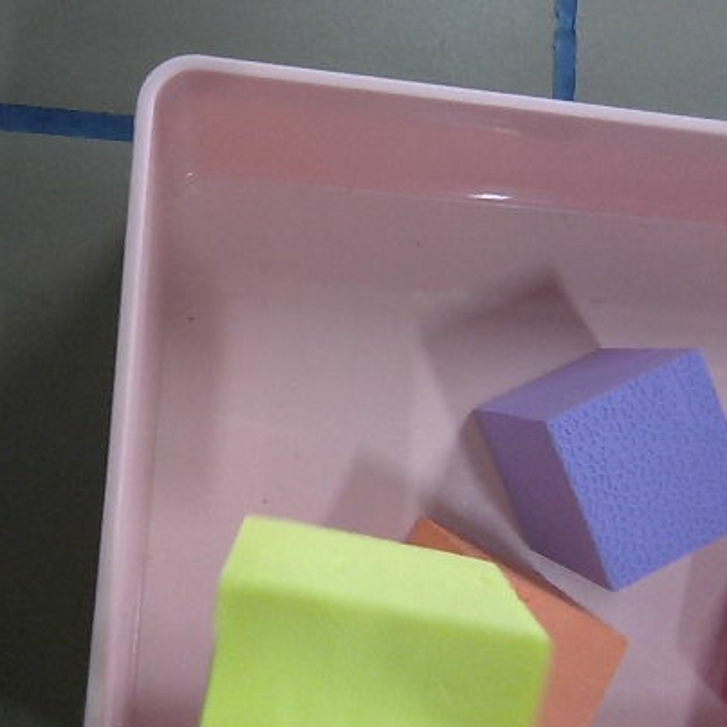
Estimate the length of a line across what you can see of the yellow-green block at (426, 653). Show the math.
Physical size ≈ 5.4 cm
Edges: (217, 624), (548, 670)
Size in pixels = sqrt((548 - 217)^2 + (670 - 624)^2) = 334 px
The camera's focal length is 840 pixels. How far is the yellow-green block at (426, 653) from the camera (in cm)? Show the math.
Distance = focal length * physical size / size in pixels = 840 * 5.4 / 334 = 13.6 cm
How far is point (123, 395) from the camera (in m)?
0.213
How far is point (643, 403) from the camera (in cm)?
28.0
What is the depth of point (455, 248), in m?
0.336
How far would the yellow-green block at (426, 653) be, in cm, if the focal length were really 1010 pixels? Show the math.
Distance = focal length * physical size / size in pixels = 1010 * 5.4 / 334 = 16.3 cm
